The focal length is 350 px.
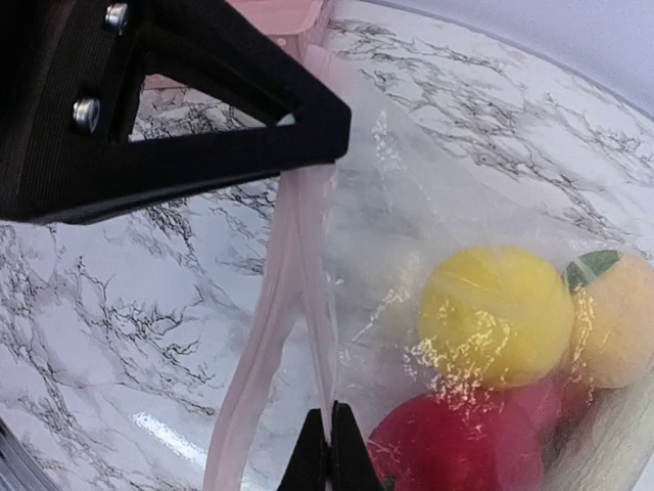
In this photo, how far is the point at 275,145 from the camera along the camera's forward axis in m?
0.08

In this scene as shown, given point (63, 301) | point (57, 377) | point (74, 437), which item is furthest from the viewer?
point (63, 301)

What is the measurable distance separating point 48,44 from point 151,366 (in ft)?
0.93

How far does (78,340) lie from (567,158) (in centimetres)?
53.8

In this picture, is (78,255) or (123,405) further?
(78,255)

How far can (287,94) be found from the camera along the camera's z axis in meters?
0.08

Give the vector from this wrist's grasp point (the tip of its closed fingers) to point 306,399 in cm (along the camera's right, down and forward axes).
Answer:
(-1.2, 6.8, 15.7)

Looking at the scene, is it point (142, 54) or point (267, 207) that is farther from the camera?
point (267, 207)

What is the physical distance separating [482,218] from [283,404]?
0.749 ft

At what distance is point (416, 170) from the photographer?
0.31m

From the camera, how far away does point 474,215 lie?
0.951ft

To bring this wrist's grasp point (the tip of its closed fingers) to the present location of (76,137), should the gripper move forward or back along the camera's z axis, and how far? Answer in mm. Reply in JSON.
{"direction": "back", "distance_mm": 45}

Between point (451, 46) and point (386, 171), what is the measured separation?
0.22 m

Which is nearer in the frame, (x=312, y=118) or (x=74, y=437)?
(x=312, y=118)

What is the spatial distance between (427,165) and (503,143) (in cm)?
9.2

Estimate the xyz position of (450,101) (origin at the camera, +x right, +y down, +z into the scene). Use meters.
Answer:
(0.141, -0.152, 0.342)

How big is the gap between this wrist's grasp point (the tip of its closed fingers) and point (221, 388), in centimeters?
19.5

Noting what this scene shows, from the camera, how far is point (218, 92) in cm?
9.3

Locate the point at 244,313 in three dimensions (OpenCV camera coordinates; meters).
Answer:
(-0.061, 0.058, 0.280)

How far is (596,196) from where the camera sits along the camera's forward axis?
28.8 cm

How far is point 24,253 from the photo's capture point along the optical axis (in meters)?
0.33

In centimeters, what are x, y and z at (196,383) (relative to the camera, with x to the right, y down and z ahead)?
(-10.0, 11.5, 26.1)

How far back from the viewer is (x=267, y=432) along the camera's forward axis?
24.3 centimetres

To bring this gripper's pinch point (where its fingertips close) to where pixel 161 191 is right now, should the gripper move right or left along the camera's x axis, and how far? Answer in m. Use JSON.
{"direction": "left", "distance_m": 0.033}

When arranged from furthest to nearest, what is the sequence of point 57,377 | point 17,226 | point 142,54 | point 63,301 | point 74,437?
point 17,226 → point 63,301 → point 57,377 → point 74,437 → point 142,54

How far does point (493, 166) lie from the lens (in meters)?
0.31

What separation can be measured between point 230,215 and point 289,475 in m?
0.27
